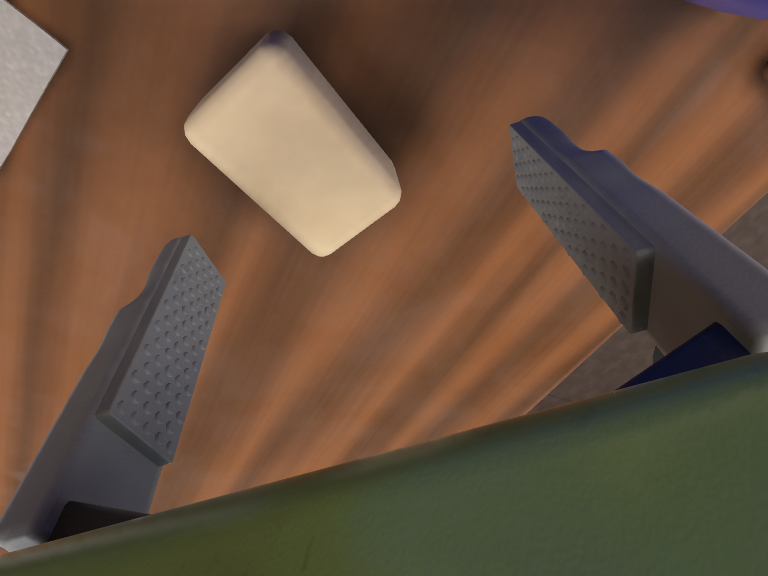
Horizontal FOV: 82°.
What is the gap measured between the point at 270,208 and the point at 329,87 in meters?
0.048

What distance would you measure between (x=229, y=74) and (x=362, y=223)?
66 mm

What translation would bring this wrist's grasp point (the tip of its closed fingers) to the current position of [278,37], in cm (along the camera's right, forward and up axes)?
(-2.4, -0.4, 5.4)

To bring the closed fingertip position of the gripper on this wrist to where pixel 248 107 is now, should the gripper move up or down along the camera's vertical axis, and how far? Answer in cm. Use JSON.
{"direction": "up", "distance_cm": 3.1}

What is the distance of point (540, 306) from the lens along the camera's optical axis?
0.252 meters

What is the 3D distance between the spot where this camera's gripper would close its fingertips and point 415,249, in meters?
0.079

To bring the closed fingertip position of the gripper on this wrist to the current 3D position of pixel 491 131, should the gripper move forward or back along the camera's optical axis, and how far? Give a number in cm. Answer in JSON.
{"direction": "forward", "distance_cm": 4.2}

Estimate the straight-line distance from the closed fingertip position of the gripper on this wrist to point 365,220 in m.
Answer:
0.024

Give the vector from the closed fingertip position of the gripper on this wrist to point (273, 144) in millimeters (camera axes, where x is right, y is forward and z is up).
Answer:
(-27, 2, 22)

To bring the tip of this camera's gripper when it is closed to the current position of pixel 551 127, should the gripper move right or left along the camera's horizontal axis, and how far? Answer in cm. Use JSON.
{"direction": "right", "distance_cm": 5.5}

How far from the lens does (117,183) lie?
18.3 cm

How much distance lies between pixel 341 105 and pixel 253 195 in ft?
0.148

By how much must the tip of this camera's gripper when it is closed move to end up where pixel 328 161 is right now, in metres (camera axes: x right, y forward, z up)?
(-0.010, 0.008, 0.018)

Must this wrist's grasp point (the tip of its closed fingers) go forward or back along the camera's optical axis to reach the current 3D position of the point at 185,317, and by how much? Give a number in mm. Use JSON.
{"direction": "back", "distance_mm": 19}

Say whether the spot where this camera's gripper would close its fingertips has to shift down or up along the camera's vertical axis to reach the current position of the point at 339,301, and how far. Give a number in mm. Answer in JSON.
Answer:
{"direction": "down", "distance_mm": 33}

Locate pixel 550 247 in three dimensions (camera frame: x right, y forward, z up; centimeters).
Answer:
(8.6, 22.6, 2.1)

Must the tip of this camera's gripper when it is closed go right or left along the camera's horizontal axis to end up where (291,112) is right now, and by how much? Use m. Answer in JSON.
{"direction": "left", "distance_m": 0.020}

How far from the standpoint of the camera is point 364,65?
0.541ft

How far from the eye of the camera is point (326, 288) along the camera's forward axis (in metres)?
0.228

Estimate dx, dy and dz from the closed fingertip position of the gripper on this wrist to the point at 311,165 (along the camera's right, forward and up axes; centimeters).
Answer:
(-1.6, 0.8, 1.7)
